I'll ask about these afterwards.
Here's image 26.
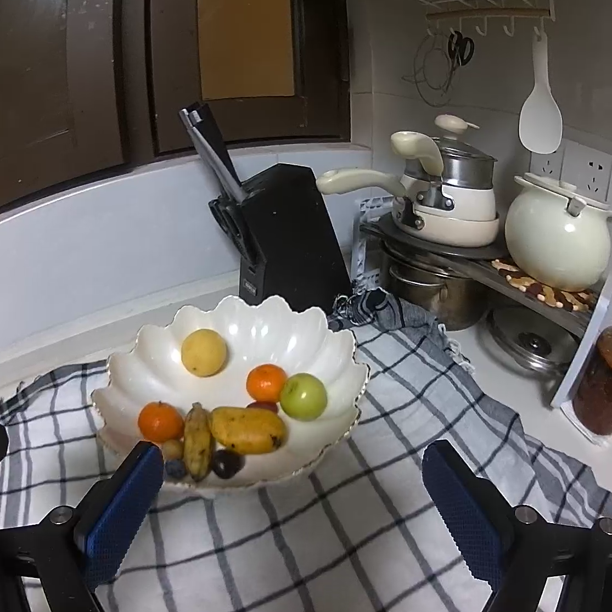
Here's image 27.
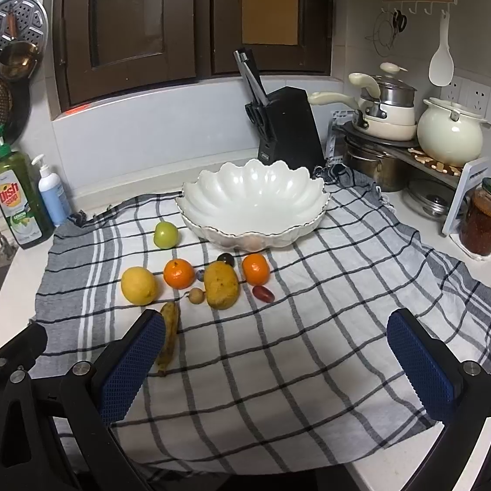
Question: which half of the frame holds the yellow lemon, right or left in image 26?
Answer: Left

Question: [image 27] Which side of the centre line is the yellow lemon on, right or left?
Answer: Left

